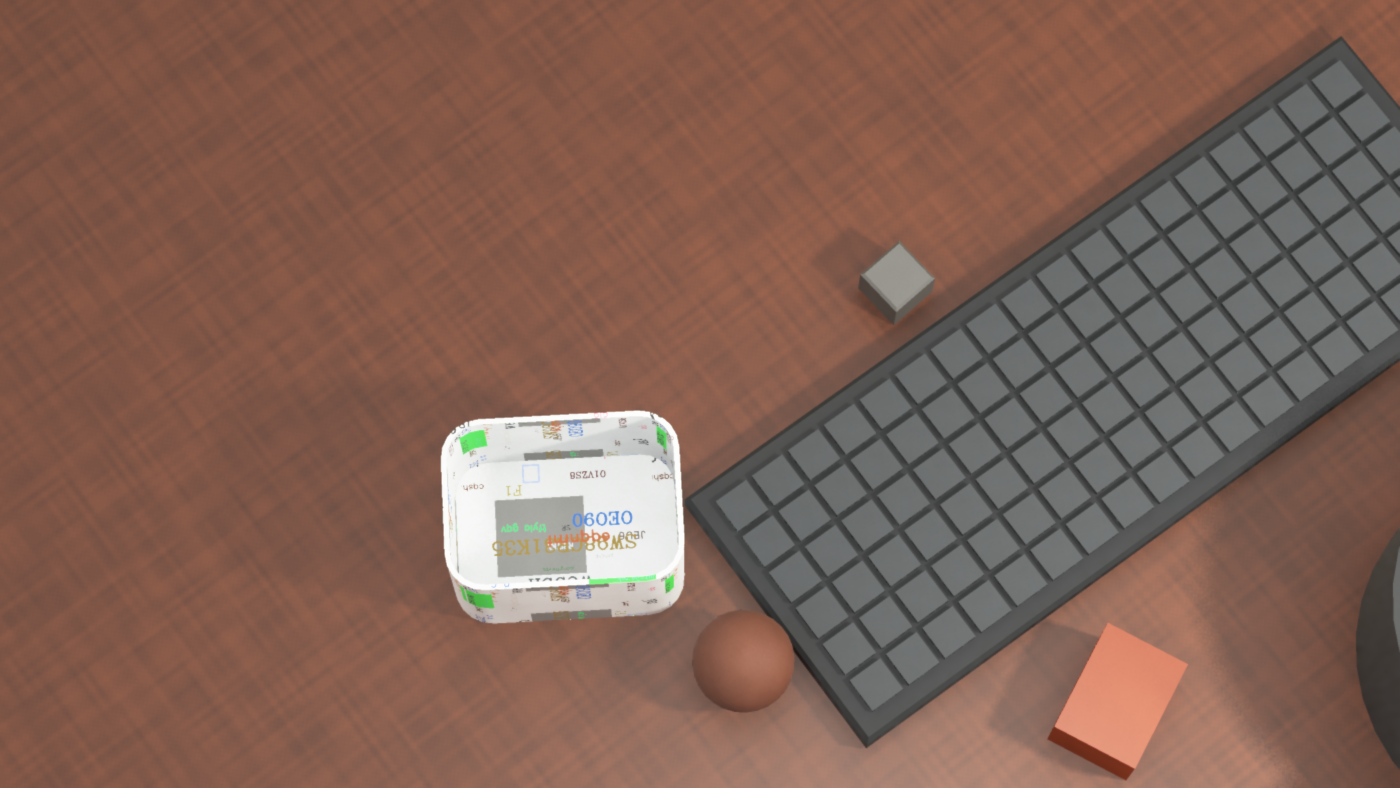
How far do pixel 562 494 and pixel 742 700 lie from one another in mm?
125

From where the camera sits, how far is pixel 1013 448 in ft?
4.959

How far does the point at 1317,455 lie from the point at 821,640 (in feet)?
0.758

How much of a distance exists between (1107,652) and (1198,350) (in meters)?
0.144

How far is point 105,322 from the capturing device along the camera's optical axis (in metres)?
1.539

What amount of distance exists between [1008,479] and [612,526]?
0.557ft

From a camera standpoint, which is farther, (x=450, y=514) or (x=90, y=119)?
(x=90, y=119)

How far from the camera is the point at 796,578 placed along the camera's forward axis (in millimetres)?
1493

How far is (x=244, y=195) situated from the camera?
1555 mm

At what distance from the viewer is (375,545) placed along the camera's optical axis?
1514mm

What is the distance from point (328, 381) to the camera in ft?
5.029

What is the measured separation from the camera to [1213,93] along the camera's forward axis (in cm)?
156.9

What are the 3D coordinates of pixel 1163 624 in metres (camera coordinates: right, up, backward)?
(0.197, -0.098, -1.506)

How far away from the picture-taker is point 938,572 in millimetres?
1494

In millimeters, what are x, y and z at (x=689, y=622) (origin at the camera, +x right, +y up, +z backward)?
(-4, -97, -1505)
